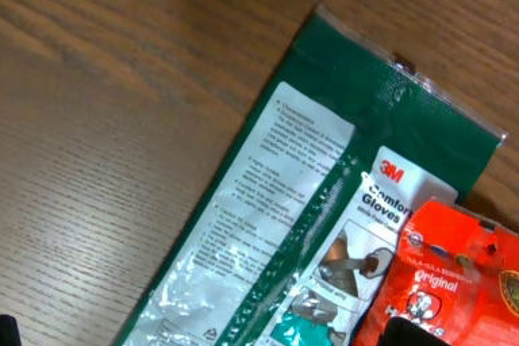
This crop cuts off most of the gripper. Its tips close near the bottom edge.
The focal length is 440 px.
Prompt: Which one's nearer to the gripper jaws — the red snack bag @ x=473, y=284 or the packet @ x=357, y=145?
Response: the packet

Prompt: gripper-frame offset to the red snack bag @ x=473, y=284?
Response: right: 15.9 cm; down: 8.9 cm; forward: 12.9 cm

